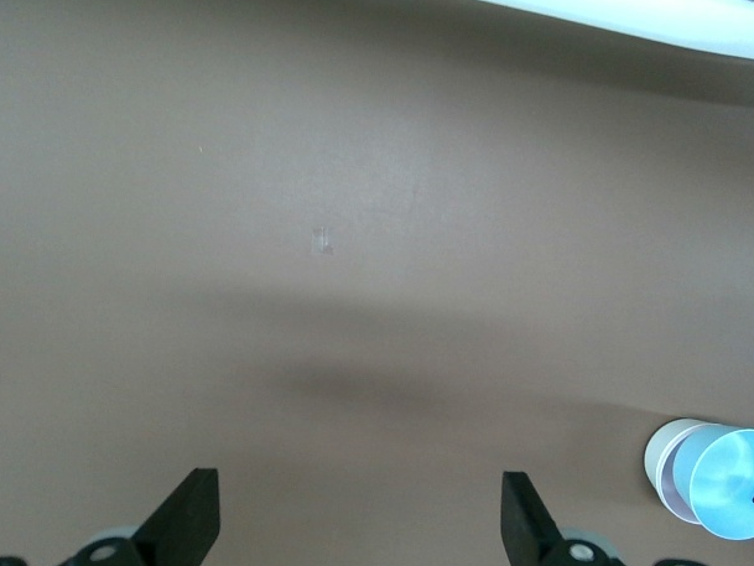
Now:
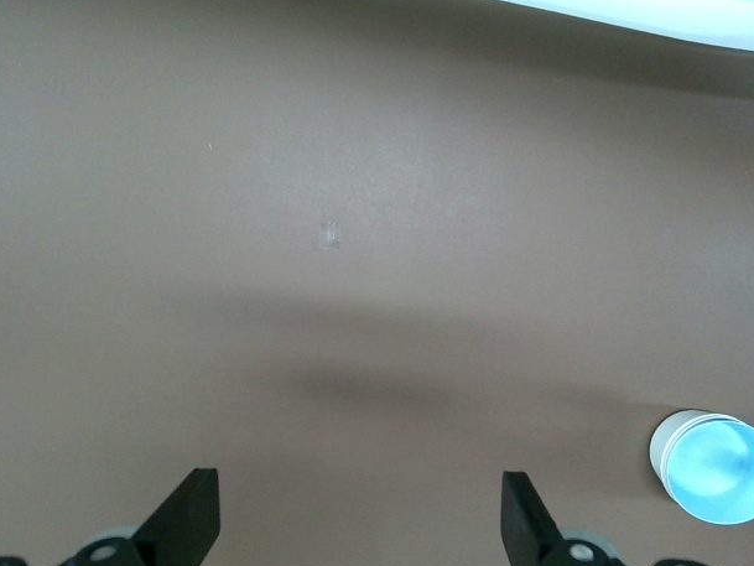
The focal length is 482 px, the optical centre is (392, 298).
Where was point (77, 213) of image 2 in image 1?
[65, 217]
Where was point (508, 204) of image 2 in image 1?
[503, 211]
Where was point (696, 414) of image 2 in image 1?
[692, 423]
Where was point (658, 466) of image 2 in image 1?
[652, 474]
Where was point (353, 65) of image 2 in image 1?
[347, 68]
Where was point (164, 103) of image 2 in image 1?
[154, 105]
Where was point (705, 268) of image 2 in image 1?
[701, 275]
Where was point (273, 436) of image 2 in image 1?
[264, 444]
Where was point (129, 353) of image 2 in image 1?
[118, 360]
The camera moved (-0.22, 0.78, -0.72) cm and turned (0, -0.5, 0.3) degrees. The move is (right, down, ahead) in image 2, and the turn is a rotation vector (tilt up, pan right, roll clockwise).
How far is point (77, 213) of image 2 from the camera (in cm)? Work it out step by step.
In image 1: (65, 217)
Lens distortion: small
Without the rotation = (65, 217) rotated by (0, 0.5, -0.3) degrees = (71, 219)
Shift in x = 71 - 77 = -6 px, too small to triangulate
Estimated depth ≈ 52.3 cm
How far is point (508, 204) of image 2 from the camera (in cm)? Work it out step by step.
In image 1: (503, 211)
Lens distortion: small
Without the rotation = (503, 211) rotated by (0, 0.5, -0.3) degrees = (507, 210)
Shift in y = 210 - 204 = 6 px, too small to triangulate
Estimated depth ≈ 54.1 cm
